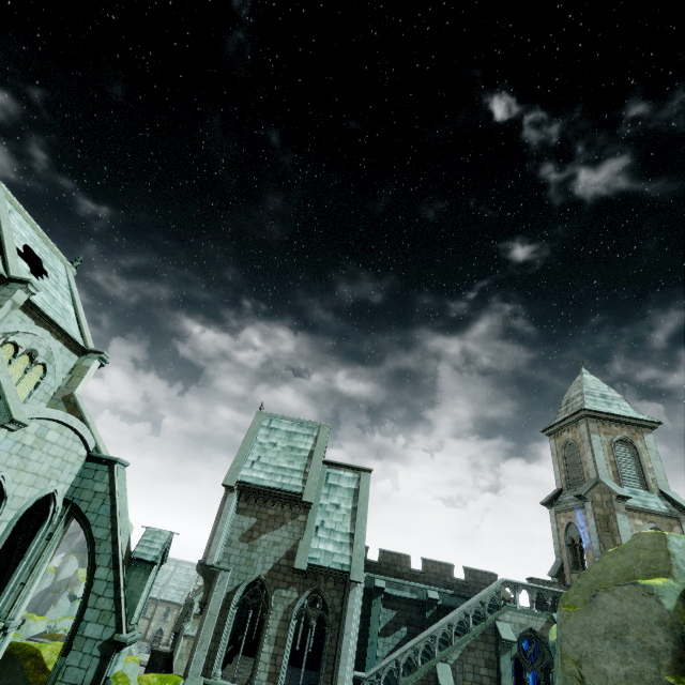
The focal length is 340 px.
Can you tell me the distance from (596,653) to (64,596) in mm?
81615

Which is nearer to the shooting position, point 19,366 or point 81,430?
point 81,430

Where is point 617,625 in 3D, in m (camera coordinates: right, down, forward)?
(7.63, 7.87, 9.52)

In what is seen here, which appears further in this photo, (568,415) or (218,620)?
(568,415)

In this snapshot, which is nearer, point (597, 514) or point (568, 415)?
point (597, 514)

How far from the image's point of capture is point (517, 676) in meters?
22.1

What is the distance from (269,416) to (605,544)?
23297 mm

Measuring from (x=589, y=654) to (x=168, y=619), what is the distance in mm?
75766

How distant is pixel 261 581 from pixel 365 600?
22.4ft

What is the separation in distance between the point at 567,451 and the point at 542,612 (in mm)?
12611

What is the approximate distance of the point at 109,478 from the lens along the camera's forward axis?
51.3 feet

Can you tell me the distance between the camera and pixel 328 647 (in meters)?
17.1

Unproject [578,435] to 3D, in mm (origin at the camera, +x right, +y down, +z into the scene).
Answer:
(18206, 7142, 26422)

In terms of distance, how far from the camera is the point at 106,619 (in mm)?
13062

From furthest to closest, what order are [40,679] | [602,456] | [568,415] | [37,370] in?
[568,415]
[602,456]
[37,370]
[40,679]

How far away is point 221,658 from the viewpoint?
55.0 ft

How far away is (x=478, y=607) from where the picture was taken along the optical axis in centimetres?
1889

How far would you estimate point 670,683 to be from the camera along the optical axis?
7844 millimetres

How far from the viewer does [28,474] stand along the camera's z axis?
1316cm

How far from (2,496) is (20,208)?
50.5 feet

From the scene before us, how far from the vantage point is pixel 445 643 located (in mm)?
18375

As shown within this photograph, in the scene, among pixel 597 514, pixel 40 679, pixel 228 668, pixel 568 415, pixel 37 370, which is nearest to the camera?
pixel 40 679

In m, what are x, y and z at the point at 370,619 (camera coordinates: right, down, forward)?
(1.67, 16.32, 20.20)
